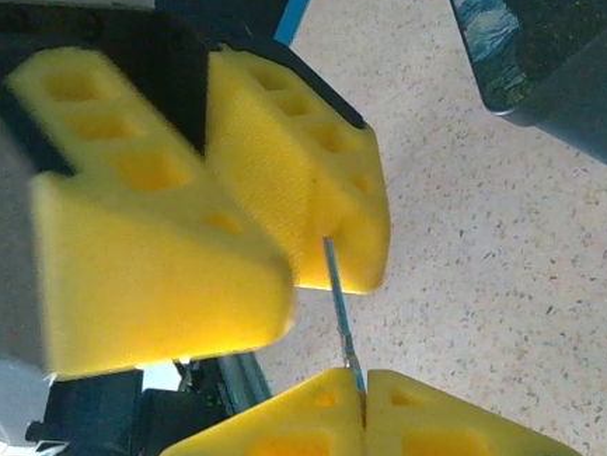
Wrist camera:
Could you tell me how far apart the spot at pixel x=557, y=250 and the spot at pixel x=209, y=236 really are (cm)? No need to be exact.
~21 centimeters
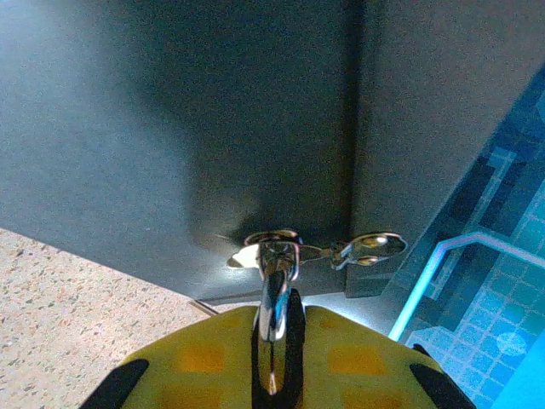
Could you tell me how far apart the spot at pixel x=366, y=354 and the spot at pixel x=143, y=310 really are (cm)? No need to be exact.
~20 centimeters
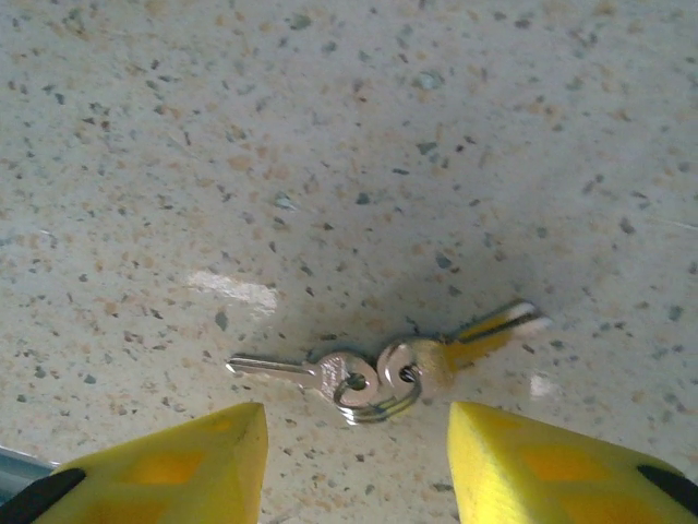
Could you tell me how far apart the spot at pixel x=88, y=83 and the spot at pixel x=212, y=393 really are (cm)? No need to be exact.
~8 centimeters
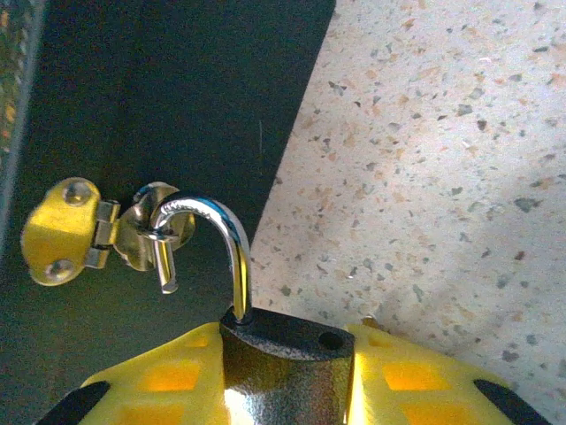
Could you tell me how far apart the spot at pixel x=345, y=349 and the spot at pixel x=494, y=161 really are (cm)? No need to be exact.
~6 centimeters
